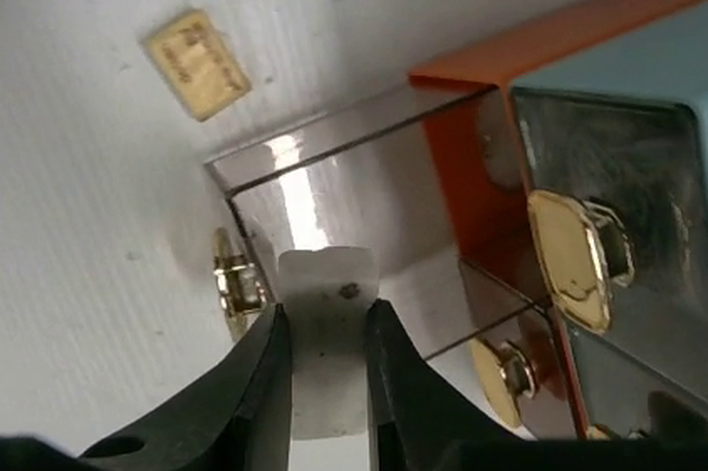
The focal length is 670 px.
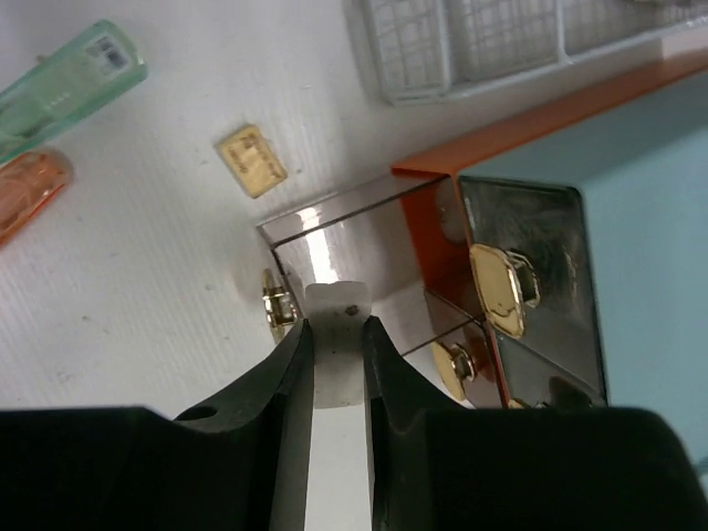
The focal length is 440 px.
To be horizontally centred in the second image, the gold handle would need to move left.
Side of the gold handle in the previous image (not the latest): right.
